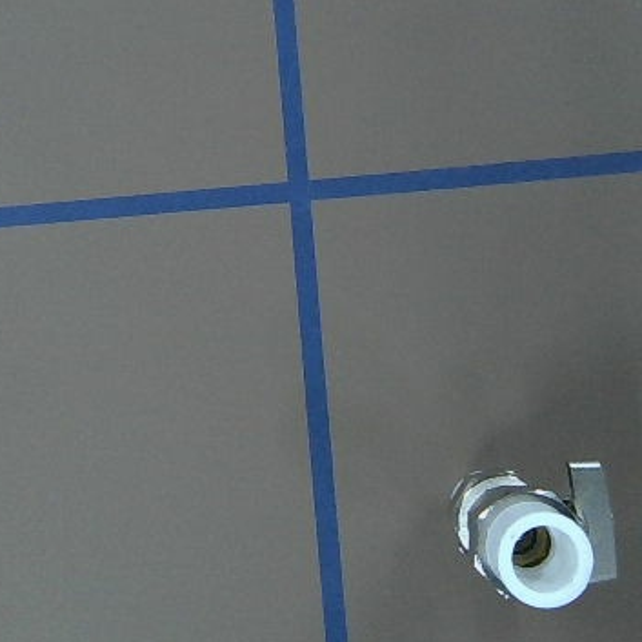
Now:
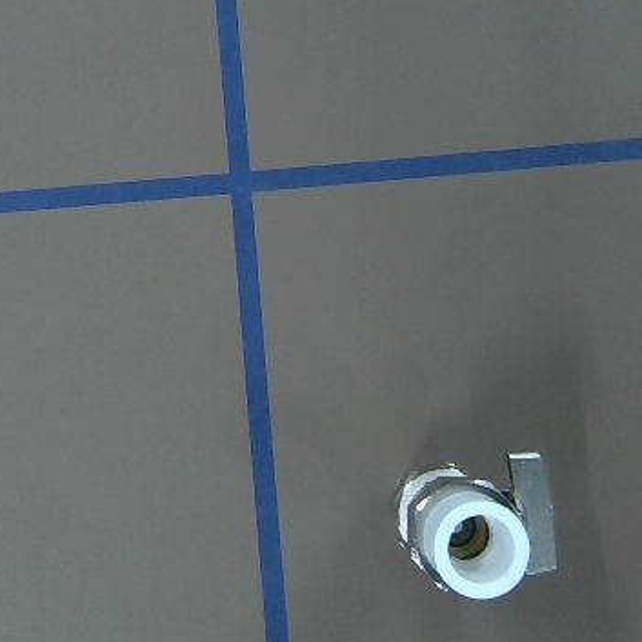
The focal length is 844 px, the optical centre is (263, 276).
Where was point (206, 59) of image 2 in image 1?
[265, 69]
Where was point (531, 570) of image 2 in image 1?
[593, 579]
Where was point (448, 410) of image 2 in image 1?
[506, 417]
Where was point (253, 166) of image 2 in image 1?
[312, 175]
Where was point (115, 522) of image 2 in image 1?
[177, 524]
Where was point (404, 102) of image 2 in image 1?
[462, 110]
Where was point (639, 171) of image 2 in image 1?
out of view
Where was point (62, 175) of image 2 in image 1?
[125, 184]
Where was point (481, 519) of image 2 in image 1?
[543, 529]
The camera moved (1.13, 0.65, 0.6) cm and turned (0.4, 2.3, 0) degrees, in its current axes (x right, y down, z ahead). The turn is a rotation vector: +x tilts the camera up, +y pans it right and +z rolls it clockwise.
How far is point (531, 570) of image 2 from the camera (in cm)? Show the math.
Match in image 1: (593, 579)
Lens distortion: small
Corrected for the turn = (593, 579) rotated by (-0.4, -2.3, 0) degrees = (555, 581)
Shift in x = 555 − 531 = 24 px
Pixels from centre = 555 − 263 = 292 px
Depth = (focal length × move right − pixels from centre × move ahead) / shift = (844 × 1.13 − 292 × 0.6) / 24 = (953.72 − 175.2) / 24 = 778.52 / 24 = 32.4 cm
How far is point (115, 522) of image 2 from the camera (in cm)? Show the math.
Match in image 1: (177, 524)
Lens distortion: small
Corrected for the turn = (177, 524) rotated by (-0.4, -2.3, 0) degrees = (142, 532)
Shift in x = 142 − 115 = 27 px
Pixels from centre = 142 − 263 = -121 px
Depth = (focal length × move right − pixels from centre × move ahead) / shift = (844 × 1.13 − (-121) × 0.6) / 27 = (953.72 − (-72.6)) / 27 = 1026.32 / 27 = 38.0 cm
